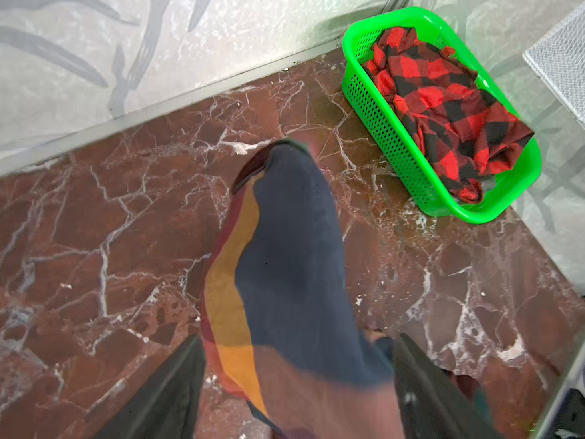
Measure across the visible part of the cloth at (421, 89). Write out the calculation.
Actual size ≈ 31.7 cm
Edge pixels: (376, 42), (501, 172)
Size in pixels = √((501 - 376)² + (172 - 42)²) = 180 px
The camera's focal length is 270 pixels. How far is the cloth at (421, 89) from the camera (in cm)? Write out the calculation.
Depth = focal length × actual size / size in pixels = 270 × 31.7 / 180 = 47.5 cm
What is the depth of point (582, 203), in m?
0.517
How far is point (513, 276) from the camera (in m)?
0.506
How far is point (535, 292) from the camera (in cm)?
50.9
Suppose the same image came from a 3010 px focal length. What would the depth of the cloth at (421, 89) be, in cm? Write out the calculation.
Depth = focal length × actual size / size in pixels = 3010 × 31.7 / 180 = 530.1 cm
